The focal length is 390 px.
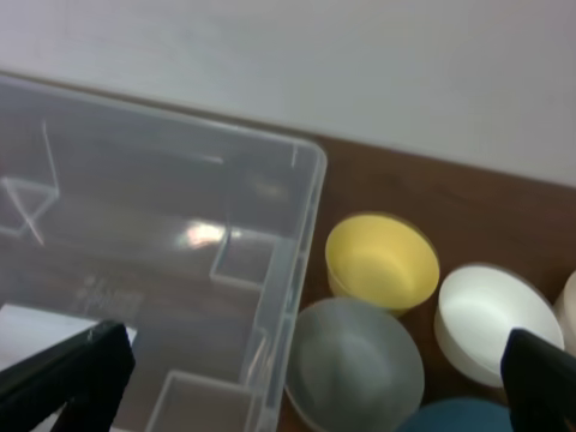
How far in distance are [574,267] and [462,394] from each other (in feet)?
0.82

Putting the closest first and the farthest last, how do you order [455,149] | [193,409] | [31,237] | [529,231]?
[193,409]
[31,237]
[529,231]
[455,149]

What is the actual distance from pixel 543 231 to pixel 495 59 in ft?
0.77

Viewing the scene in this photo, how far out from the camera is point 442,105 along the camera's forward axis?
20.71 inches

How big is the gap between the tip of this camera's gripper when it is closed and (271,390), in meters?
0.13

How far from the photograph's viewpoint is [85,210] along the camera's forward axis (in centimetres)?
44.1

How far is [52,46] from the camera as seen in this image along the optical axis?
0.57 m

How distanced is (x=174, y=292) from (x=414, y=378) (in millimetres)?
233

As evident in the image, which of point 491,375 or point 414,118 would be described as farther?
point 414,118

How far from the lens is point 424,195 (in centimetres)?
52.4

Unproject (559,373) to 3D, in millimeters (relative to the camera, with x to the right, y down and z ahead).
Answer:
(51, 30, 70)

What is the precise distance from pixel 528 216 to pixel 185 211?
0.45 m

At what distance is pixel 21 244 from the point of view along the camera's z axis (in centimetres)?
40.4

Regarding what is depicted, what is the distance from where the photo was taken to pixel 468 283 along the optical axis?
0.40 meters

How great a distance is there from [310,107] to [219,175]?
0.23 meters

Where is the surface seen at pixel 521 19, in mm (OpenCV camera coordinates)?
(275, -232, 438)

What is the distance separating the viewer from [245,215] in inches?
16.45

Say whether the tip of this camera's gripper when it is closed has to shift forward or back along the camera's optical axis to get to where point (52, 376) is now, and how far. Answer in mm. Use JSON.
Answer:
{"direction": "back", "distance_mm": 23}

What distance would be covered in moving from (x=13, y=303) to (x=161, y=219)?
152 millimetres

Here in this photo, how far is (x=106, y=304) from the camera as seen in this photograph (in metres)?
0.37

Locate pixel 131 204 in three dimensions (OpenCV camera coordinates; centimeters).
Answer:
(-17.3, -1.3, 44.2)

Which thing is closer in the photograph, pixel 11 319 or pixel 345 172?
pixel 11 319

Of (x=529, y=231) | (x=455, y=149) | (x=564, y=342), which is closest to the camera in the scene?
(x=564, y=342)

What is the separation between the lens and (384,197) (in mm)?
513

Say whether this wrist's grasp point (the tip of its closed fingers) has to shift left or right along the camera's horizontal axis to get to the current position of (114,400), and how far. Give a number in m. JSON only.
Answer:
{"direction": "left", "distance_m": 0.045}

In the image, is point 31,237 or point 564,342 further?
point 31,237

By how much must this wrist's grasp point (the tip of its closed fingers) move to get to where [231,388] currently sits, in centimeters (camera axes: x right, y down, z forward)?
(-5.3, 11.0, 23.5)
